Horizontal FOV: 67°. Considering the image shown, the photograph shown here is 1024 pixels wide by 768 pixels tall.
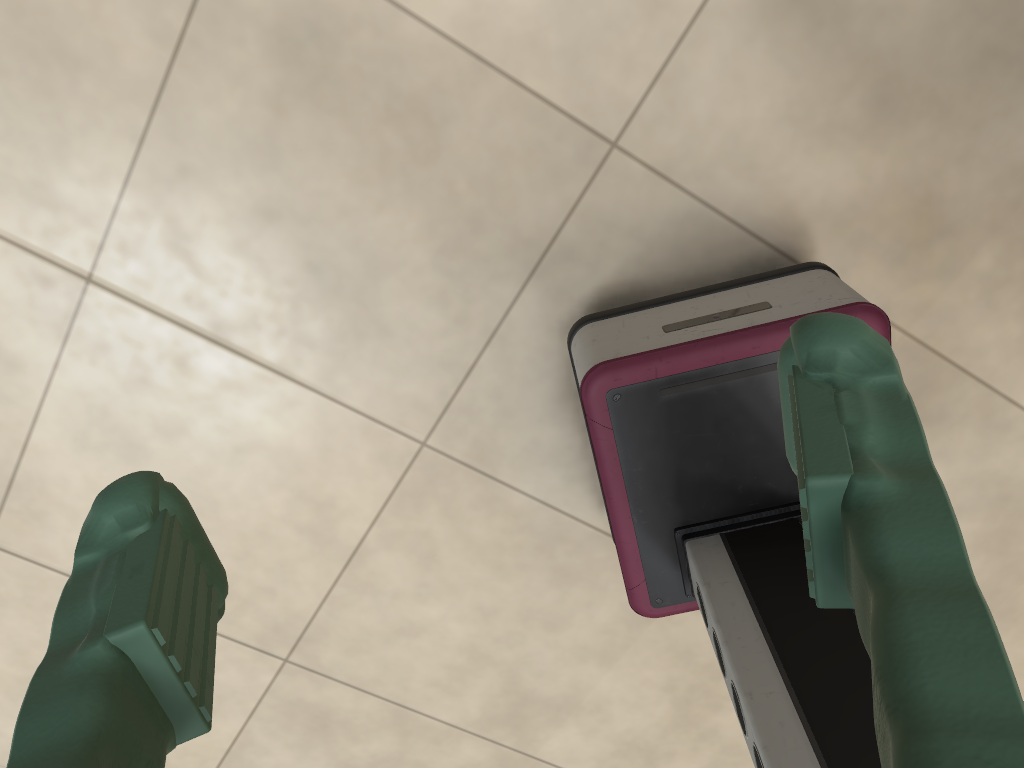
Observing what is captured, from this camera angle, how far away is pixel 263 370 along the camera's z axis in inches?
46.88

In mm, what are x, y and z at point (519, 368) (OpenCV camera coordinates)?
(12, -24, 1201)

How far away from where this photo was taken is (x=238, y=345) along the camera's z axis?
1.17 metres

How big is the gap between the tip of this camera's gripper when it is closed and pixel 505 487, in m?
1.18

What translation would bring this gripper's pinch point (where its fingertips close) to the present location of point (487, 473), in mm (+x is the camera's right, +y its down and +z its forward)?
(-36, 136, 1150)

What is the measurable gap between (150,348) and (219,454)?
20.3 centimetres

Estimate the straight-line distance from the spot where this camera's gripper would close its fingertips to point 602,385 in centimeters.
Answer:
82.2

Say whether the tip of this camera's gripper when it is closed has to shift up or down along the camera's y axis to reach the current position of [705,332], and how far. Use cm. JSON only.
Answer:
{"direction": "up", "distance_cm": 7.8}

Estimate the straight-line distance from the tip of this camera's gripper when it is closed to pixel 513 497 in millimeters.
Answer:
1187

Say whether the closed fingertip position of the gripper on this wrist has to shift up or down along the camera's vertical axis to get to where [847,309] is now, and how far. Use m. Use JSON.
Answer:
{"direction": "up", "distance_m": 0.103}

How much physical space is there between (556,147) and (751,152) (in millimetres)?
270

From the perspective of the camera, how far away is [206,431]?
123.5cm

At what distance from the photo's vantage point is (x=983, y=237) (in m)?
1.13

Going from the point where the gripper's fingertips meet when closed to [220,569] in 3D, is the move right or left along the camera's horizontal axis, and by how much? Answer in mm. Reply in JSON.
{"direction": "left", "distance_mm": 47}

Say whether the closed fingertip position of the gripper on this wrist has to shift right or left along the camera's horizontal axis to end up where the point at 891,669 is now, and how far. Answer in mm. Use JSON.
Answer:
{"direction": "right", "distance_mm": 39}

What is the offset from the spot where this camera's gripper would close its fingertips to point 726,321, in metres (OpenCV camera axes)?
(0.276, -0.093, 0.839)

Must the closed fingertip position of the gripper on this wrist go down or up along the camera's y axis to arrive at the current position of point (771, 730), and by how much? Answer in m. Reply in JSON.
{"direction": "down", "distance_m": 0.328}

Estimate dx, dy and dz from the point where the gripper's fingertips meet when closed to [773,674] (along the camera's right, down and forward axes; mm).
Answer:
(282, 294, 681)

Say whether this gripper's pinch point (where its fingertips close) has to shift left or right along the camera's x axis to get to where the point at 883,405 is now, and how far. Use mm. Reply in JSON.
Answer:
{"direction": "right", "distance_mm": 55}

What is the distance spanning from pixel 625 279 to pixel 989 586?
3.064 feet
